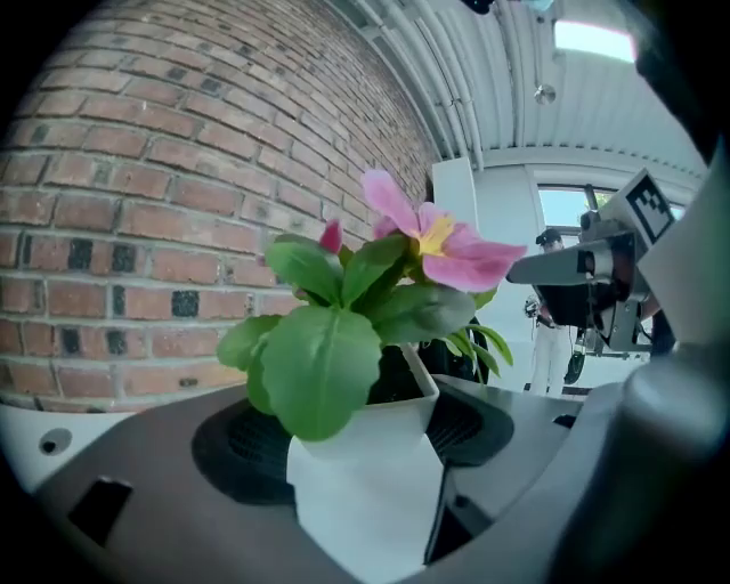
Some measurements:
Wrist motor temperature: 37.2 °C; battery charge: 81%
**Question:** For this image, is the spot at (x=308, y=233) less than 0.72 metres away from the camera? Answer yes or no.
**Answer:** Yes

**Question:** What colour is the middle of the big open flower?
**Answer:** Yellow

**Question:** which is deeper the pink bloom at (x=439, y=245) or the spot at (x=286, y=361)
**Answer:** pink bloom at (x=439, y=245)

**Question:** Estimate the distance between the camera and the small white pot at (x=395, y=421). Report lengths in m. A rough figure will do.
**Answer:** 0.06

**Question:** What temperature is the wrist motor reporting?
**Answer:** The wrist motor is reporting 37.2 °C.

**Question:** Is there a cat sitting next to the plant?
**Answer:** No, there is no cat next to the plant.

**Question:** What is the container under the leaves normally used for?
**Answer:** It is normally used for holding a plant and its soil.

